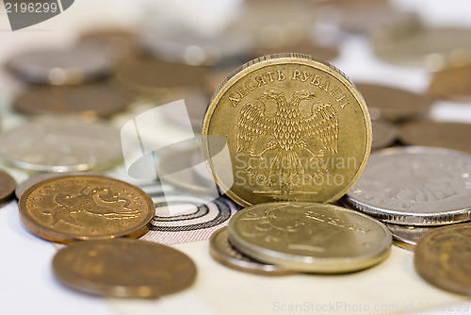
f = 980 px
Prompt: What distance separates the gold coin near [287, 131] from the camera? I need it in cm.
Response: 13.1 cm

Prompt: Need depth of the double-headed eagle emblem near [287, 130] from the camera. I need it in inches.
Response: 5.1 in

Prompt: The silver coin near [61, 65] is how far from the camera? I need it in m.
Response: 0.190 m

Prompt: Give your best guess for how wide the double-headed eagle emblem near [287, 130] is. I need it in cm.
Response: 1.3 cm

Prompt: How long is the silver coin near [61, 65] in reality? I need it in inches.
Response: 0.8 in

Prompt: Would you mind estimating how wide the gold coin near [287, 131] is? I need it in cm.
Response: 2.2 cm

